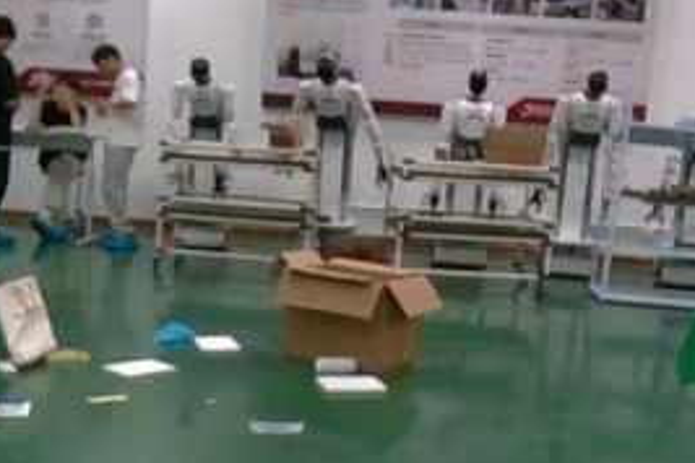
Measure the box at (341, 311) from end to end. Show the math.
Actual size ≈ 64.0 cm
Edges: (277, 299), (419, 327)
Size in pixels = √((419 - 277)² + (327 - 299)²) = 145 px
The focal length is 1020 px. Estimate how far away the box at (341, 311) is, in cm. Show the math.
Depth = focal length × actual size / size in pixels = 1020 × 64.0 / 145 = 450.2 cm
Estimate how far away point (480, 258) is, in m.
6.249
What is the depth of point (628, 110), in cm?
644.7
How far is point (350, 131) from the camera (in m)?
6.050
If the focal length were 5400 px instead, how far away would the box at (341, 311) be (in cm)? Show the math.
Depth = focal length × actual size / size in pixels = 5400 × 64.0 / 145 = 2383.4 cm
